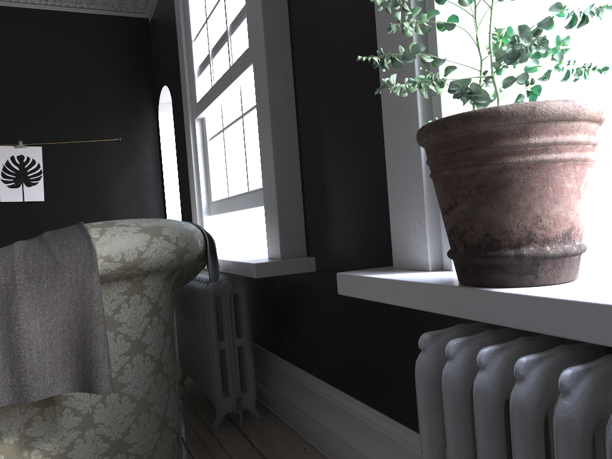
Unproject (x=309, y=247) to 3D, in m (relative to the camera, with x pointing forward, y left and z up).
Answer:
(2.50, -0.02, -0.04)

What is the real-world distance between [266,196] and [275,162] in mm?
196

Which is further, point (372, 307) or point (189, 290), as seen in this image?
point (189, 290)

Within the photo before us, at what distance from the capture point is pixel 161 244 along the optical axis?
6.33ft

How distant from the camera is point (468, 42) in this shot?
1.54m

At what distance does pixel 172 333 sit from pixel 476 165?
1.79 meters

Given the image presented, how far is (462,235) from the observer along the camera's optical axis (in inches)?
42.5

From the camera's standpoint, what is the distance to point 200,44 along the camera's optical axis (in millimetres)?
3689

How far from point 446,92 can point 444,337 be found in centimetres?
66

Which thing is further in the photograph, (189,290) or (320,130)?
(189,290)

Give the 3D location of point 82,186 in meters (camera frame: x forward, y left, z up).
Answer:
(5.71, 2.41, 0.57)

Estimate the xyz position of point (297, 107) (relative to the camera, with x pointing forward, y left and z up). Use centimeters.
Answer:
(249, 4, 62)

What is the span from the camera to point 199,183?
395cm

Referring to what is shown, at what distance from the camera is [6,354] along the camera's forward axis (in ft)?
5.30

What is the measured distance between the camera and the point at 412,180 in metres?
1.49

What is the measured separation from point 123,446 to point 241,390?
104cm

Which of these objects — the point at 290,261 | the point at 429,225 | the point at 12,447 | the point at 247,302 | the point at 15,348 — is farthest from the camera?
the point at 247,302

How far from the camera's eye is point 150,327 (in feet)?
7.00

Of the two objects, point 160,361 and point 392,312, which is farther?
point 160,361

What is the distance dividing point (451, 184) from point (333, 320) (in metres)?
1.36

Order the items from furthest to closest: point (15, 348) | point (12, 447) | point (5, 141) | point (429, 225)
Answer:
point (5, 141), point (12, 447), point (15, 348), point (429, 225)

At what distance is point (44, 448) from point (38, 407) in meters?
0.15

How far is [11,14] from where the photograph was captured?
214 inches
